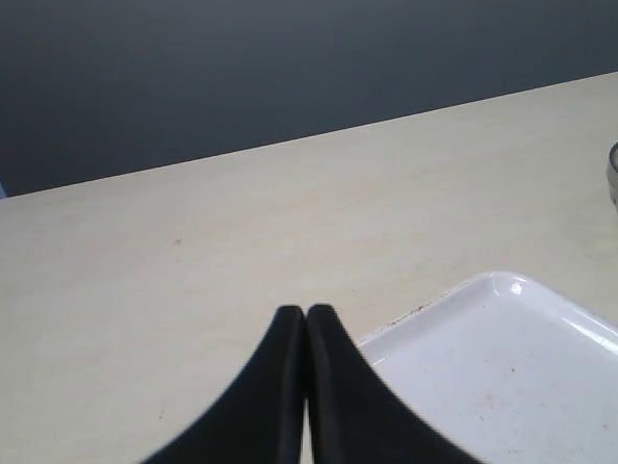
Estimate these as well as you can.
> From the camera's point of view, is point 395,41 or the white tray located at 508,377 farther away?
point 395,41
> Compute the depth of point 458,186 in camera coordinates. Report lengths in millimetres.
544 millimetres
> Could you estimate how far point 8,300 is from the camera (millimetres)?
472 millimetres
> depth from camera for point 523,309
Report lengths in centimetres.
38.4 centimetres
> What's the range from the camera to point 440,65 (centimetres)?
93.6 centimetres
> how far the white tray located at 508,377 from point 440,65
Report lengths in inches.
28.7 inches
